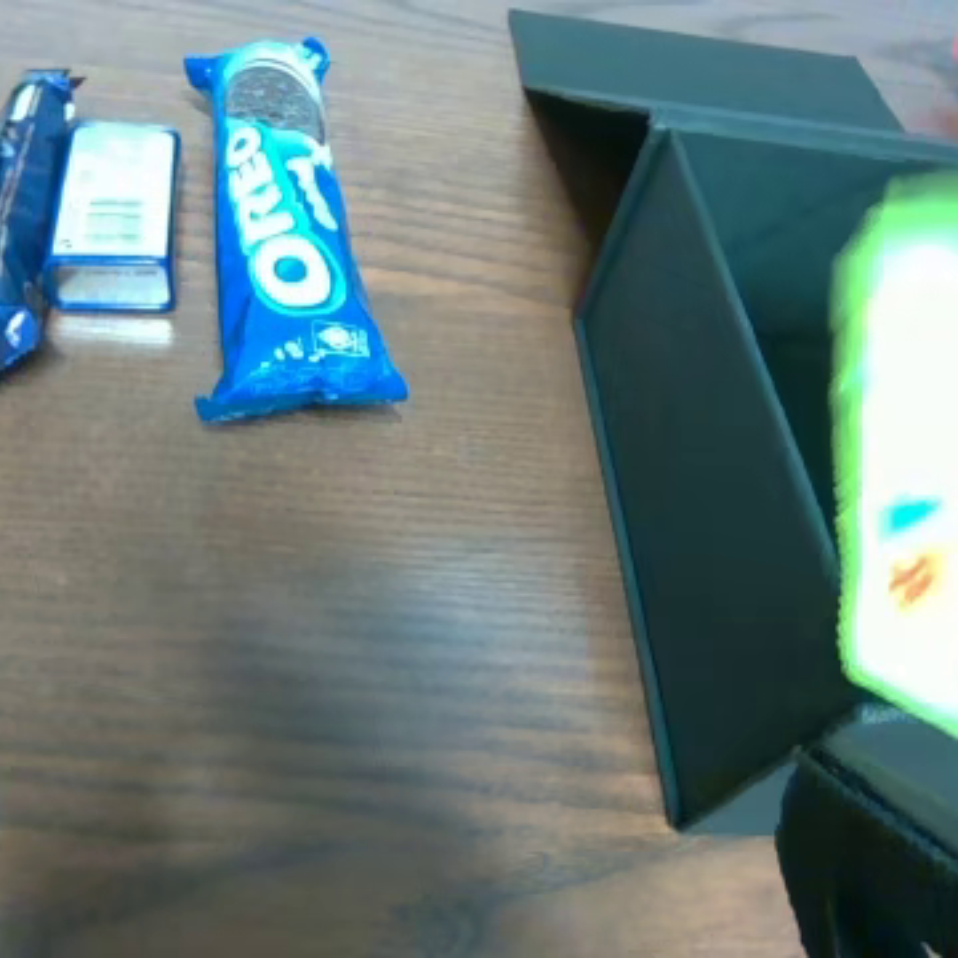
Projected onto the approach axis, the distance from the fingertips to the Oreo packet at pixel [304, 344] comes to 0.165m.
Taken left-right from the claw, the Oreo packet at pixel [304, 344] is located 0.021m left.
